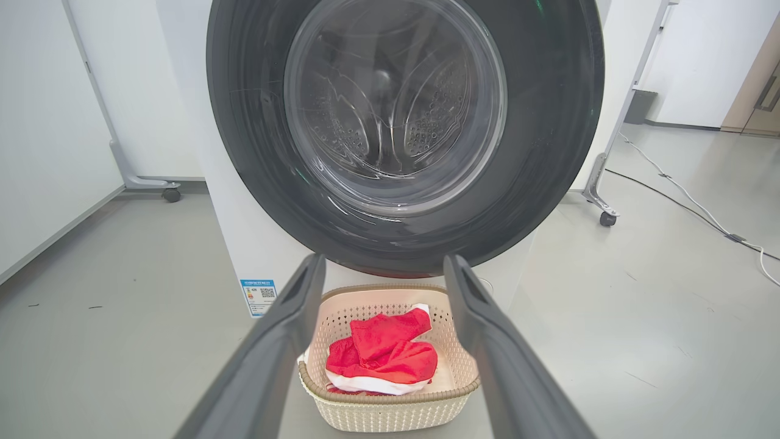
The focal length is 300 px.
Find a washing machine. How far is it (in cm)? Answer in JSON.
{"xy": [393, 114], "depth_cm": 47.1}
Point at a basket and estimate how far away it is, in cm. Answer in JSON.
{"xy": [361, 413], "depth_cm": 41.7}
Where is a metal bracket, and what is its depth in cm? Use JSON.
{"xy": [592, 196], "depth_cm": 119.1}
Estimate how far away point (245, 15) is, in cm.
34.1
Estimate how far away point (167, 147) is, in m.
1.09
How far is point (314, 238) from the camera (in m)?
0.49
